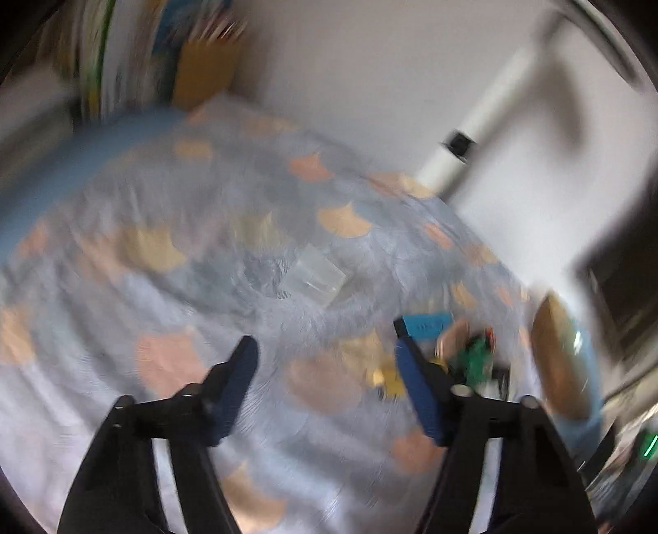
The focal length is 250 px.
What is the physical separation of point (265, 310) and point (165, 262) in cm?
8.2

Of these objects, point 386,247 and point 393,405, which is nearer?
point 393,405

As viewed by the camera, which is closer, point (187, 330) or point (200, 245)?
point (187, 330)

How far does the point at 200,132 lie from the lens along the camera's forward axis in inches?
10.01

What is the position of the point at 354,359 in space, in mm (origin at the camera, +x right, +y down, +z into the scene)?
(21, 64, 179)

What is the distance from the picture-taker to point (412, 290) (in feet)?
0.80

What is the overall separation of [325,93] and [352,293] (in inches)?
12.19

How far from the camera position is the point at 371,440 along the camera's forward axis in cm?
14.6

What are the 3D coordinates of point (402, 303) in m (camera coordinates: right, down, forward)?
(0.073, 0.028, 0.231)

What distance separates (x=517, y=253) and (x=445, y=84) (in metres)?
0.35

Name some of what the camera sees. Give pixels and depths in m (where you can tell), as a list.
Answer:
- blue box (427,324): 0.219 m
- clear plastic box (315,277)

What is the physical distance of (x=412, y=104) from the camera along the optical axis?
29.4 cm

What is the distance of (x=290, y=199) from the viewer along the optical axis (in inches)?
9.79

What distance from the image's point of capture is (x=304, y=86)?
31.0 cm

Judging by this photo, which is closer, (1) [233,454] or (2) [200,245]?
(1) [233,454]

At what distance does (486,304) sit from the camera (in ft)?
1.01

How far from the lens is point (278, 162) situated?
0.908ft

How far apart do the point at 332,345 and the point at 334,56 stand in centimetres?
38.1
